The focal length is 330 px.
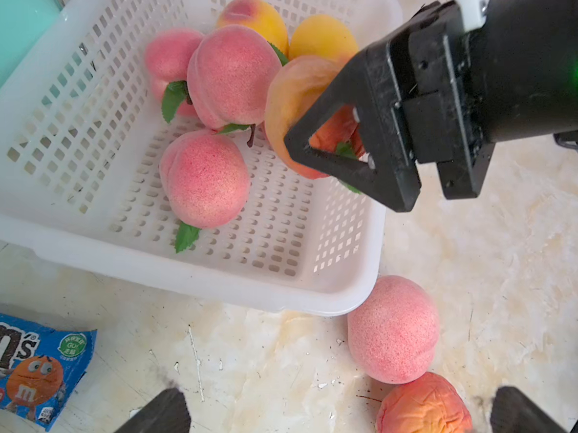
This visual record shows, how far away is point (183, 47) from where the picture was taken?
0.305 metres

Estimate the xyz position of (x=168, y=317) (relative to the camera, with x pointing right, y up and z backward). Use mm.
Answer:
(-99, -80, -294)

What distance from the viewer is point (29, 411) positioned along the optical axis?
0.804 ft

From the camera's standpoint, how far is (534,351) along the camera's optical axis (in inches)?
13.15

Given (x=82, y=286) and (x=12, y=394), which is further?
(x=82, y=286)

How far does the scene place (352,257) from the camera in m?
0.248

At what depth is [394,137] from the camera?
0.130m

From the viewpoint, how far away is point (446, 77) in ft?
0.369

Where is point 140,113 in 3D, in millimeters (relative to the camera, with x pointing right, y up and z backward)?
(-138, 92, -339)

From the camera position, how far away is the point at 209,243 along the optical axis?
0.317 meters

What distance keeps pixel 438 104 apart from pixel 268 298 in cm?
14.3

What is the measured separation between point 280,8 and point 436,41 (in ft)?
1.093

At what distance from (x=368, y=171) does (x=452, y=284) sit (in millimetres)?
261

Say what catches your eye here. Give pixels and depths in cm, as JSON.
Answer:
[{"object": "basket", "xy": [168, 273], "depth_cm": 20.4}, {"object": "pink peach", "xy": [393, 330], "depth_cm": 24.2}]

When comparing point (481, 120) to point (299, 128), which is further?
point (299, 128)

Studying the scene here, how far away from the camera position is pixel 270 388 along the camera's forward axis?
283 millimetres

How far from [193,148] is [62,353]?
16.7 centimetres

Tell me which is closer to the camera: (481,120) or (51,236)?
(481,120)
